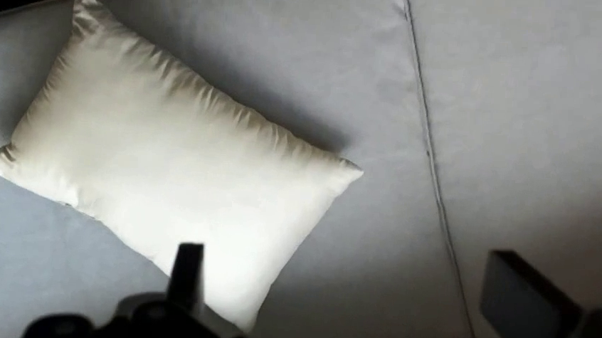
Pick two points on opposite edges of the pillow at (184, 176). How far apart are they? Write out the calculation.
Actual size ≈ 38.0 cm
Opposite edges: (44, 85), (296, 248)
Size in the image = √((296 − 44)² + (248 − 85)²) = 300 px
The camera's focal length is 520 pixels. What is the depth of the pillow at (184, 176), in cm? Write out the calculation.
Distance = focal length × actual size ÷ size in the image = 520 × 38.0 ÷ 300 = 65.9 cm
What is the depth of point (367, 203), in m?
0.782
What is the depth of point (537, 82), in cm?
76.8
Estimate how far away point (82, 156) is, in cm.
63.6
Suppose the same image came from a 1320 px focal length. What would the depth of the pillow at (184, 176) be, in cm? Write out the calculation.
Distance = focal length × actual size ÷ size in the image = 1320 × 38.0 ÷ 300 = 167.2 cm
